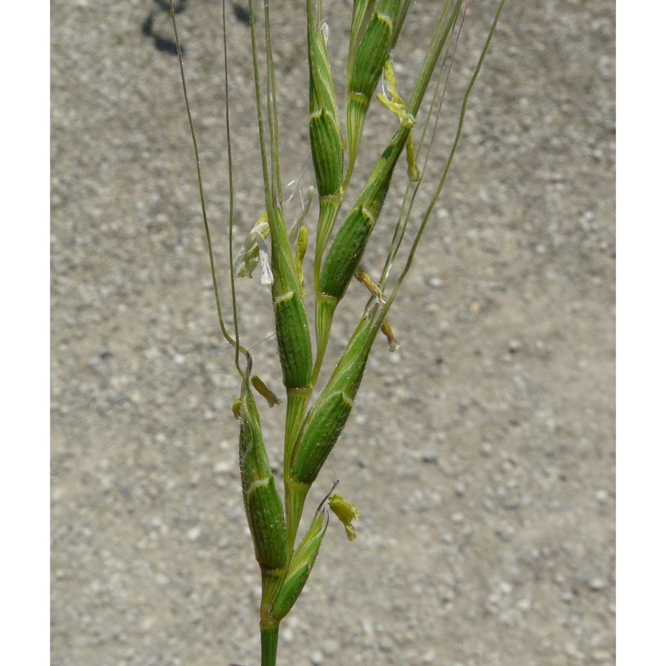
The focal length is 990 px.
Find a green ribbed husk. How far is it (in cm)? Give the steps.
Position in the image: (260, 489)
Endpoints: (243, 379), (274, 569)
Size in the image = √((274 − 243)² + (569 − 379)²) = 193 px
Real size ≈ 1.1 cm
Depth = focal length × real size / size in the image = 990 × 1.1 / 193 = 5.6 cm
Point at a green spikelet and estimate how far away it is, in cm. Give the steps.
Position in the image: (330, 415)
Endpoints: (290, 537), (375, 311)
Size in the image = √((375 − 290)² + (537 − 311)²) = 241 px
Real size ≈ 1.4 cm
Depth = focal length × real size / size in the image = 990 × 1.4 / 241 = 5.8 cm
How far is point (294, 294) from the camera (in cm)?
5.7
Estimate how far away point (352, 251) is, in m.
0.057
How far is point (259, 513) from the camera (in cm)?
5.6
